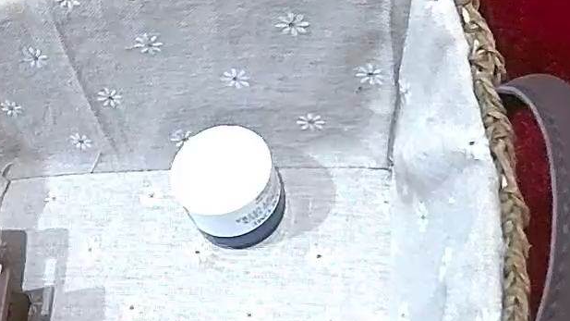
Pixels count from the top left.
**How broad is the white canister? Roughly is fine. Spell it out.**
Three centimetres.

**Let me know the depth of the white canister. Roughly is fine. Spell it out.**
Twenty-four centimetres.

